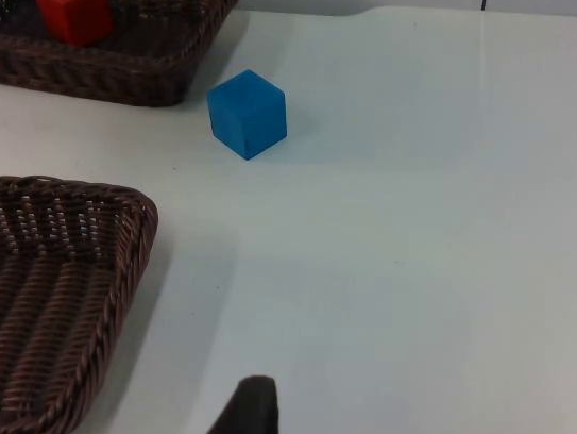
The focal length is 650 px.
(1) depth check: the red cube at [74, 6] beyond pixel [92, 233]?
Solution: Yes.
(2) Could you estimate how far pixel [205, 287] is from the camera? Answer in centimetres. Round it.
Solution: Maybe 48 centimetres.
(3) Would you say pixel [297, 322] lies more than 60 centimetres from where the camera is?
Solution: No.
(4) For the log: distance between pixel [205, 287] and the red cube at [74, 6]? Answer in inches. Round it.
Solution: Estimated: 13 inches.
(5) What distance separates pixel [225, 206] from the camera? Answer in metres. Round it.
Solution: It's about 0.54 metres away.
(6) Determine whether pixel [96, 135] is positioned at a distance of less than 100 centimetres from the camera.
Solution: Yes.
